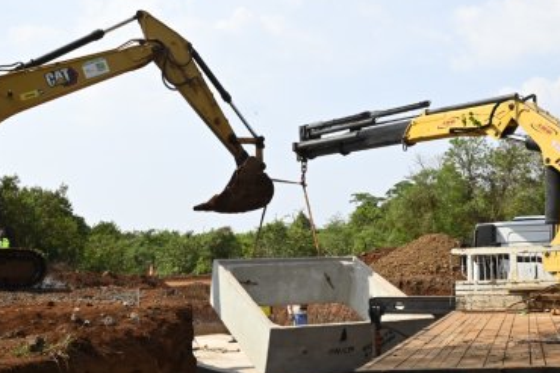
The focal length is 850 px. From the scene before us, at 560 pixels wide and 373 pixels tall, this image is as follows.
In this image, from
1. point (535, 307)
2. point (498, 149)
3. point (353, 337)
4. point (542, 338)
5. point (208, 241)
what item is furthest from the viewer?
point (208, 241)

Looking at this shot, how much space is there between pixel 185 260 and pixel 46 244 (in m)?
11.9

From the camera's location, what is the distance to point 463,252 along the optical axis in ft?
36.3

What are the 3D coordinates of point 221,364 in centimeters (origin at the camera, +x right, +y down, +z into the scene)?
(-97, 298, 1419)

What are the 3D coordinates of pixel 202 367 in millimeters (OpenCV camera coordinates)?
(-1230, 2860, 13402)

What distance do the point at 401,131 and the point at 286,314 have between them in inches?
289

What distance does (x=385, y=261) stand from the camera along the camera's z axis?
25934mm

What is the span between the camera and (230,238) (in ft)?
129

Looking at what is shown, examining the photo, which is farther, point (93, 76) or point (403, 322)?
point (93, 76)

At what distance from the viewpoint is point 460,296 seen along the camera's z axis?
1079cm

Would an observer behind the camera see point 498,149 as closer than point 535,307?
No

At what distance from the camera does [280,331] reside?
38.7ft

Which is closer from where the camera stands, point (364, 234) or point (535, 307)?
point (535, 307)

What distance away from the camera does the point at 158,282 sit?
2168 cm

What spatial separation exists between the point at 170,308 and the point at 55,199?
16330 millimetres

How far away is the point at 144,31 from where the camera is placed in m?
15.8

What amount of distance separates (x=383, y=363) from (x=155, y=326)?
6165 mm

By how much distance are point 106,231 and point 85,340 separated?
105 ft

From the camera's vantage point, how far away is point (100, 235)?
35.9 metres

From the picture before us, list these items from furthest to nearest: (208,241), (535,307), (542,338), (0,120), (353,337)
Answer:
1. (208,241)
2. (0,120)
3. (353,337)
4. (535,307)
5. (542,338)

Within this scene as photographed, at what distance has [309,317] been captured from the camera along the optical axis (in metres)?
20.2

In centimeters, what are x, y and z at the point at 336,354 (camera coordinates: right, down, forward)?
(82, 243, 1228)

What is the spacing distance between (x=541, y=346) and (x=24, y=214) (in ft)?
73.4
